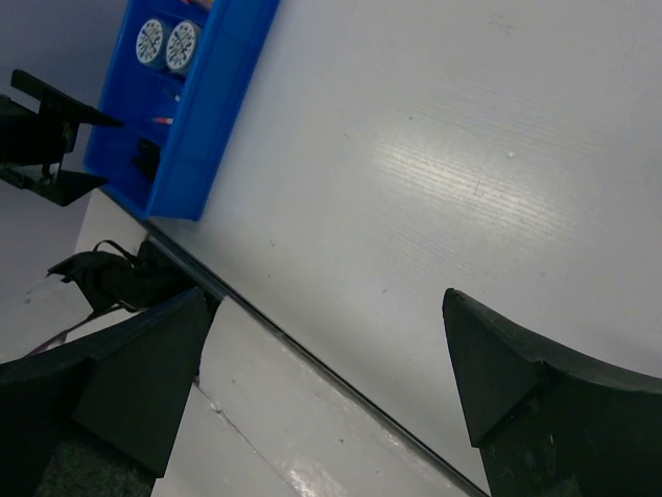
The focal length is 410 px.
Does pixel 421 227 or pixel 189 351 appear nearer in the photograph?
pixel 189 351

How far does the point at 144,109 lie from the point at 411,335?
1.766 feet

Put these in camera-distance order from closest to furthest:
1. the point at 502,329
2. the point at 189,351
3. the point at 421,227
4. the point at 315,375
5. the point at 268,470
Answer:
the point at 502,329
the point at 189,351
the point at 421,227
the point at 315,375
the point at 268,470

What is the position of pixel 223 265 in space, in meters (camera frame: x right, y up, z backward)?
(-0.146, -0.024, -0.564)

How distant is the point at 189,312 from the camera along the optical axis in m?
0.133

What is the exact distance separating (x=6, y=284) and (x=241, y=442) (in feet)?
1.729

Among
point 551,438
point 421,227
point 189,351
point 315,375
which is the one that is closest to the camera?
point 551,438

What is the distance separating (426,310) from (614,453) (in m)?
0.346

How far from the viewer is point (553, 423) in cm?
7.1

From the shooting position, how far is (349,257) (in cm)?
45.0

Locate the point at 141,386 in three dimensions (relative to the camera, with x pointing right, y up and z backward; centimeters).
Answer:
(-4.7, -3.4, -10.2)

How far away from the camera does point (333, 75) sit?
1.546ft

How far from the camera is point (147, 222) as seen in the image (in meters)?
0.672

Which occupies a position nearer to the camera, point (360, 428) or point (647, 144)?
point (647, 144)

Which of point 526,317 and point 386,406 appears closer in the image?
point 526,317

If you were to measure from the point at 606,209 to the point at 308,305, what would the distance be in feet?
1.015

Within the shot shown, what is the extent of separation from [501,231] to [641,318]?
0.123 metres

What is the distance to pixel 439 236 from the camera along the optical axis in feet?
1.291

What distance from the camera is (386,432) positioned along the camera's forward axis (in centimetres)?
41.3

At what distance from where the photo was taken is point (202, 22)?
57.5cm

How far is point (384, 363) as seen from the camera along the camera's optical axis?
1.382ft

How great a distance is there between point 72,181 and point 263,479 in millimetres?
440

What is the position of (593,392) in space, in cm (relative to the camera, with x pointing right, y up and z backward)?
(3.9, -2.1, -5.9)
